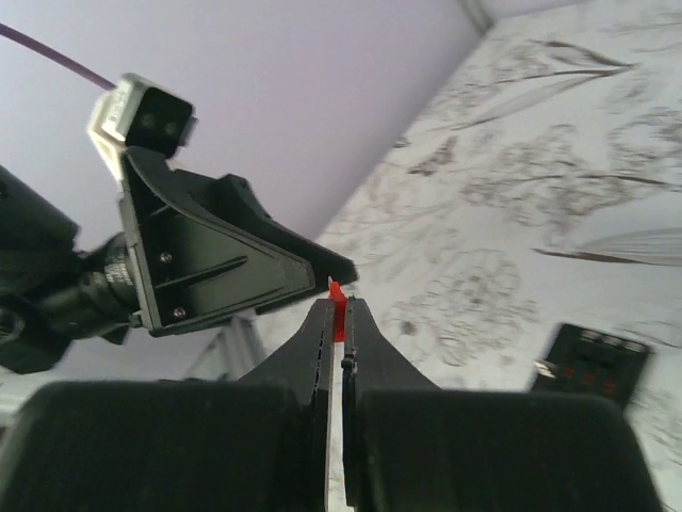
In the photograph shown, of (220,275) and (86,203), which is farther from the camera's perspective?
(86,203)

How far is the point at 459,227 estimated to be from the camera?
1.680 feet

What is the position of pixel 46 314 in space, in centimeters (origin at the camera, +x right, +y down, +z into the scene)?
(-19.7, 3.7, 27.3)

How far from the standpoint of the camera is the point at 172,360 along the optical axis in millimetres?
742

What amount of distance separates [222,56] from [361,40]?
0.756 feet

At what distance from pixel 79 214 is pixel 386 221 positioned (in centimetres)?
46.9

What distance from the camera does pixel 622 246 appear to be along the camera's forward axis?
0.354 meters

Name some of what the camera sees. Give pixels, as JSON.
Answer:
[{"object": "tiny red fuse", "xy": [337, 293]}]

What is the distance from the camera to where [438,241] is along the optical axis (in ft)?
1.723

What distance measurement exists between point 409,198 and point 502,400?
606 mm

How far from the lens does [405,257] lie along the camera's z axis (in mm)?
552

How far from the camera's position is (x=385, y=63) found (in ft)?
2.363

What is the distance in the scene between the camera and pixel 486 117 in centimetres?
60.5

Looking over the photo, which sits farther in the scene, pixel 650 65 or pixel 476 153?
pixel 476 153

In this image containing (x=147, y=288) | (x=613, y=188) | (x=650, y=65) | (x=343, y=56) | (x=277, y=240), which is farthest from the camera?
(x=343, y=56)

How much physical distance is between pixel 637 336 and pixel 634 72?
31.7 cm

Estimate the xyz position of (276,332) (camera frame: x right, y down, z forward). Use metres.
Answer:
(-0.109, 0.118, 0.672)

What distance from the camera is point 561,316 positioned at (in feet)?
1.174
